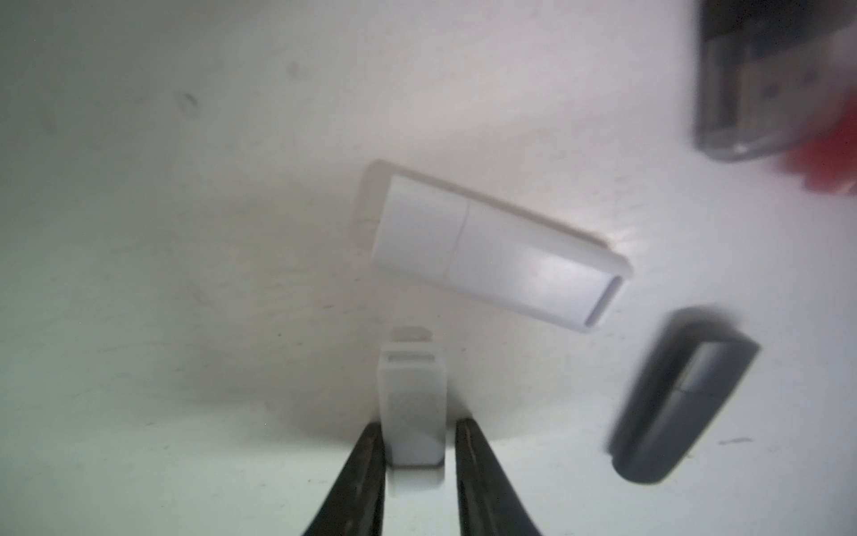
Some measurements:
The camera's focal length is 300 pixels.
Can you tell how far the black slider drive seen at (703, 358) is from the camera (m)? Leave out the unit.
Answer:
0.071
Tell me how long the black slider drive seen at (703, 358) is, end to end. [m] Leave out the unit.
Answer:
0.052
